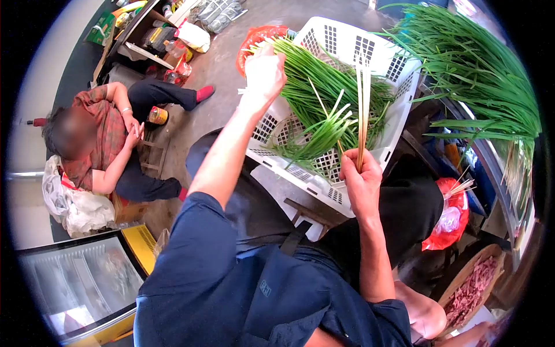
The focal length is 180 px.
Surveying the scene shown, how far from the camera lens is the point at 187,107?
2.894 ft

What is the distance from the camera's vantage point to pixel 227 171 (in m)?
0.303

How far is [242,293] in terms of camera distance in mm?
188

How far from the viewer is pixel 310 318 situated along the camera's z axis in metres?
0.157

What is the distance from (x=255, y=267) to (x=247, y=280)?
0.149 ft

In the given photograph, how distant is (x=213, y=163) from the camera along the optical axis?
0.952 ft

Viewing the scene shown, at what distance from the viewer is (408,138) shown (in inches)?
20.74

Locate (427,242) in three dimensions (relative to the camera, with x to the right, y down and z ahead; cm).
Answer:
(53.4, 22.8, 42.6)

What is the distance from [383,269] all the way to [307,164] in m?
0.362

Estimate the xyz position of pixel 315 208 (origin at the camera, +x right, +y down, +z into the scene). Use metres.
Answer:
(0.171, 0.135, 0.766)

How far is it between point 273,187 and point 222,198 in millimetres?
541

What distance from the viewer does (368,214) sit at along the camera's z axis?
0.258 m

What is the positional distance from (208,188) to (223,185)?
29 millimetres

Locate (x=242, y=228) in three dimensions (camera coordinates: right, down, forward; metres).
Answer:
(-0.078, 0.116, 0.392)

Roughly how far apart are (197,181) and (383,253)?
1.184ft

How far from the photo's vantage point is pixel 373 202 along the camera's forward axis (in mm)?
258

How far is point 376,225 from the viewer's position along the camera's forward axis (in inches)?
10.22
